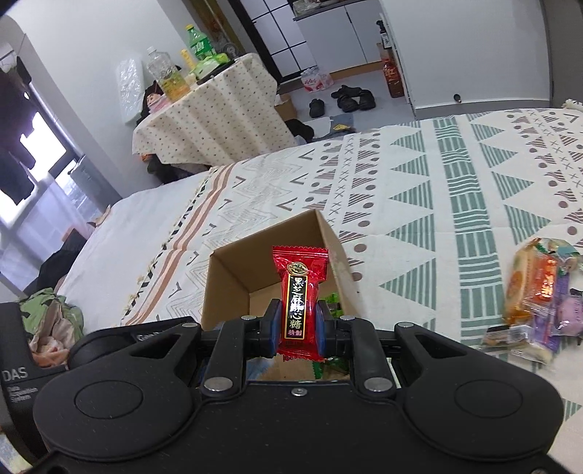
Where along the depth axis is the surface at column 253, row 15, counting from the camera? Answer in a sentence.
I'd estimate 226 cm.

Does the surface at column 216, row 411 lie farther from the camera than the surface at column 300, row 60? Return a boolean.
false

Tell me: the surface at column 236, row 463 or the surface at column 286, row 89, which is nearer the camera? Answer in a sentence.
That would be the surface at column 236, row 463.

What distance is there between the surface at column 300, row 60 and the surface at column 253, row 15? Tell me briefly.
Best guess: 80 cm.

